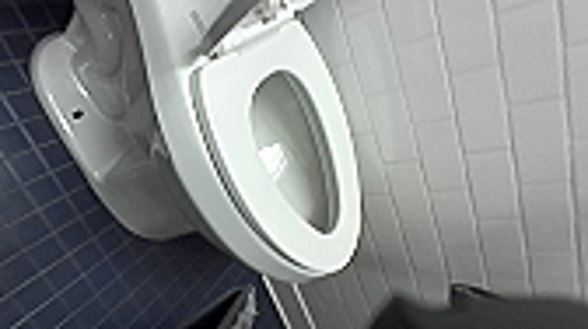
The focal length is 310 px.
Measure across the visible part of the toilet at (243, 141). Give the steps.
True size ≈ 56.1 cm
Endpoints: (64, 141), (348, 141)
Size in the image = 348 - 64 = 284 px
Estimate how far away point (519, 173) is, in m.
0.575
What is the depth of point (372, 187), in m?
0.732
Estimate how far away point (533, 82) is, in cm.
50.8
